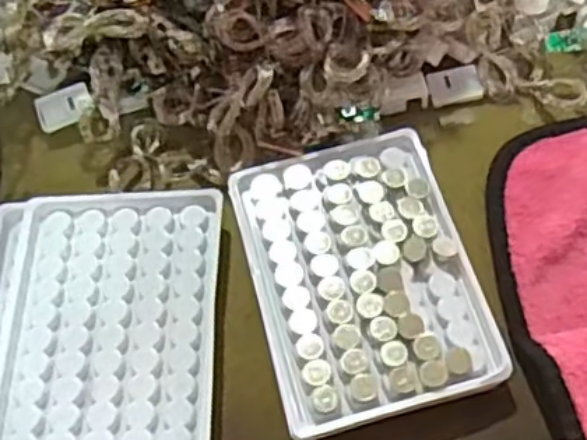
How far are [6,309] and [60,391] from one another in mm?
51

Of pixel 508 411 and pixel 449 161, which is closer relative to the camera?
pixel 508 411

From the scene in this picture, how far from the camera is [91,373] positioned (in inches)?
13.96

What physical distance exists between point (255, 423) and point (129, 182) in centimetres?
13.6

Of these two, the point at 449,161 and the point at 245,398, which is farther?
the point at 449,161

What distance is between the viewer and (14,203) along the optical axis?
0.397 metres

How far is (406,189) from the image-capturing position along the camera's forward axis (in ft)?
1.231

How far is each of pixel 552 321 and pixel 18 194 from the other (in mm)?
264

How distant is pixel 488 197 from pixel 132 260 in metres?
0.171

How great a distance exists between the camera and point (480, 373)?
336 mm

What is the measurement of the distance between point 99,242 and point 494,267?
0.184 meters

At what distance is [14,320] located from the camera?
1.221 feet

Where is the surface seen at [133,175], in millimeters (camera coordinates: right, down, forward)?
(-79, -22, 407)

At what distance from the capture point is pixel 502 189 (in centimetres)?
38.9

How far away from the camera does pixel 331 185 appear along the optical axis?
0.379m

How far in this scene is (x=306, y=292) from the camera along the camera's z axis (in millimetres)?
355

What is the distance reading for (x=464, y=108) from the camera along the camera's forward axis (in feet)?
1.373

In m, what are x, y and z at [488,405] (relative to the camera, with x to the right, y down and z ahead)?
(0.084, 0.080, 0.345)

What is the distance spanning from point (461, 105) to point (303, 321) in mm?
150

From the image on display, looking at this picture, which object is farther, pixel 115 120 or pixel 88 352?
pixel 115 120

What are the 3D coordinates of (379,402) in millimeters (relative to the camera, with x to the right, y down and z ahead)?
(36, 76, 336)
